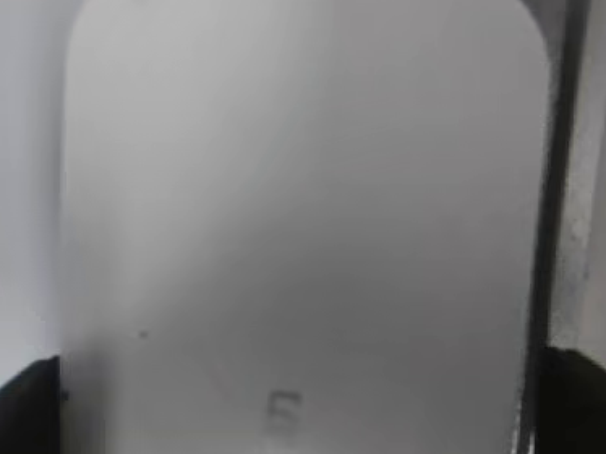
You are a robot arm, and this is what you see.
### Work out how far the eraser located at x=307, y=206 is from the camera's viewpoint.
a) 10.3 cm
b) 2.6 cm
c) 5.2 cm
a)

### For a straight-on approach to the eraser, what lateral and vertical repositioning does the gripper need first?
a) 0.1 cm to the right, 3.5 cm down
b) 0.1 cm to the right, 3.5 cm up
b)

